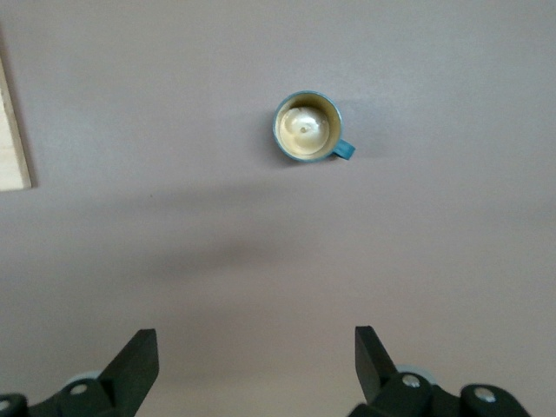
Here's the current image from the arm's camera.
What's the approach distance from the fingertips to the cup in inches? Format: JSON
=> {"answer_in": 13.6}
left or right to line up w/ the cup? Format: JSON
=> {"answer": "right"}
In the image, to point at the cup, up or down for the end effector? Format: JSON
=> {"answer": "up"}
